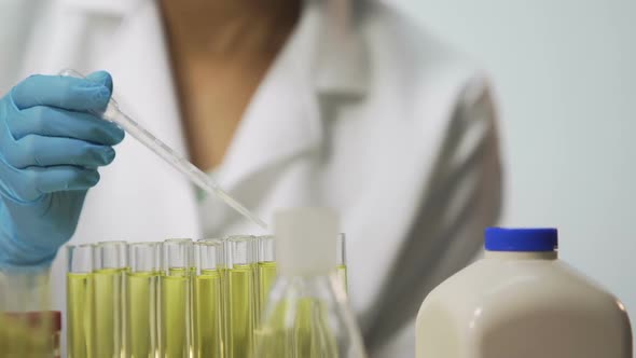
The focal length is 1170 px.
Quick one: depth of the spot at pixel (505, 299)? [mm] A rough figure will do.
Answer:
580
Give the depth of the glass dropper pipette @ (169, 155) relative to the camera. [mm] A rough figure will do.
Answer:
721
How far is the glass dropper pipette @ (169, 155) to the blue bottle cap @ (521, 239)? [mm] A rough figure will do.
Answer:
233
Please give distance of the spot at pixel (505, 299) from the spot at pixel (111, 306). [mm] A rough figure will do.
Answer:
219
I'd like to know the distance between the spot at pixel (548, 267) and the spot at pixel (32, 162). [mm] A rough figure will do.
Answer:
369
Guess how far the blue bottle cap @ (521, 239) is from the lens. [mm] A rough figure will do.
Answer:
604
